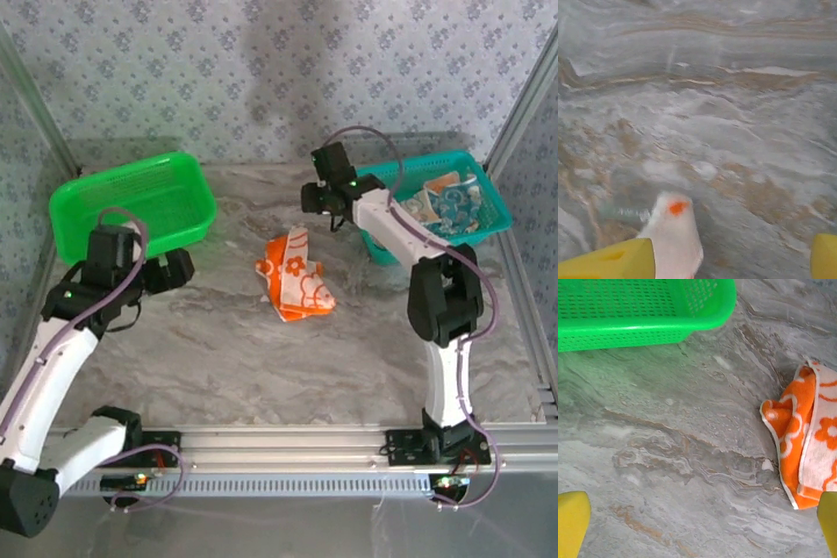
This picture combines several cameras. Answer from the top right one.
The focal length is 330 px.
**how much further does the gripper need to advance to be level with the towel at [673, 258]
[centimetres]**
~6.5 centimeters

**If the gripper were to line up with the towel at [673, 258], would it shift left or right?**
left

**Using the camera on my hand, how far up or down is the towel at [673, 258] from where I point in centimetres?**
down by 7.2 centimeters

